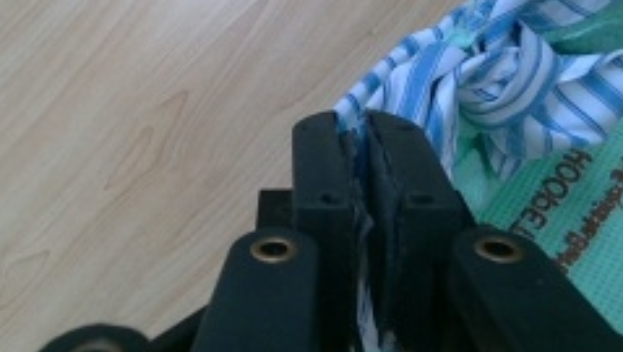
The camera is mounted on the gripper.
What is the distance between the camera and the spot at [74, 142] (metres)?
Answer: 0.28 m
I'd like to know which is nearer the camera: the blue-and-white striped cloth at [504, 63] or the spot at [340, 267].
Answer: the spot at [340, 267]
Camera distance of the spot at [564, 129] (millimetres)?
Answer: 129 mm
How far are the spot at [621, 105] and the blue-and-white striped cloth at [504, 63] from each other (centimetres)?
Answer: 4 cm
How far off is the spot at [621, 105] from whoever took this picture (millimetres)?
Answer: 131 mm
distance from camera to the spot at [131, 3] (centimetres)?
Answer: 31 cm
